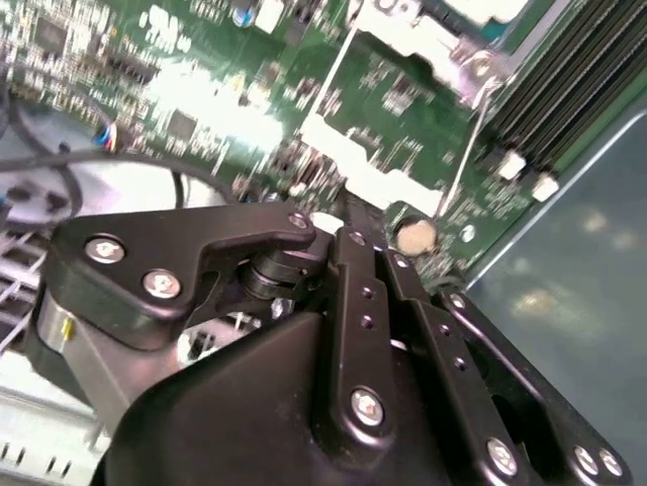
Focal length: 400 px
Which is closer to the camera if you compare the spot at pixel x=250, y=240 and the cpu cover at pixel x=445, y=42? In the comparison between the spot at pixel x=250, y=240 and the cpu cover at pixel x=445, y=42, the closer to the camera is the spot at pixel x=250, y=240.
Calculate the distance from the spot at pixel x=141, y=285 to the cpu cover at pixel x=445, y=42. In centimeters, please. The straight-line distance between the spot at pixel x=141, y=285 and the cpu cover at pixel x=445, y=42 is 14.4 centimeters.
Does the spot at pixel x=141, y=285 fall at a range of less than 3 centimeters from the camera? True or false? false
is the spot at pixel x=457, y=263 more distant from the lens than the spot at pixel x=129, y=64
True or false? true
